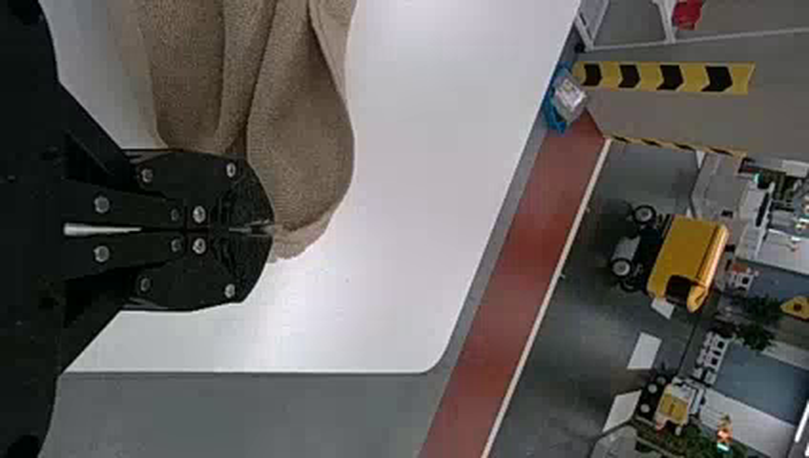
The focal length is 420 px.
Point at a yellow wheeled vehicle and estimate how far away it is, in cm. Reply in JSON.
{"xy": [664, 264], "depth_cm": 351.4}
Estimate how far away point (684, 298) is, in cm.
341.2
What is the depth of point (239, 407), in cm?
131.7
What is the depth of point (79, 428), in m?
1.005
